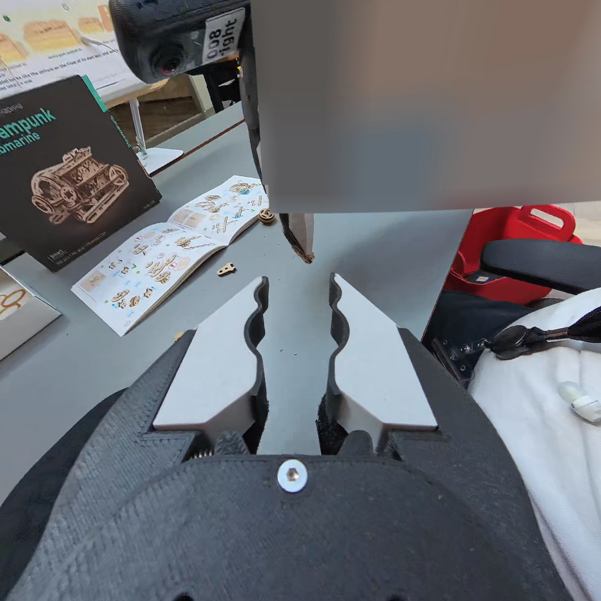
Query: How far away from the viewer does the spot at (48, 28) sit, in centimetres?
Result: 38.5 cm
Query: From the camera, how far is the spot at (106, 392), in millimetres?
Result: 215 mm
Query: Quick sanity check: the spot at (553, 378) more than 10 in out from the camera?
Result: no
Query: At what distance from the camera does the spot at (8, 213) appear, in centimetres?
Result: 29.7 cm
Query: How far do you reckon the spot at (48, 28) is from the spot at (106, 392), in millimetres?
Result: 566 mm
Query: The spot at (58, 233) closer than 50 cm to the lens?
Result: yes
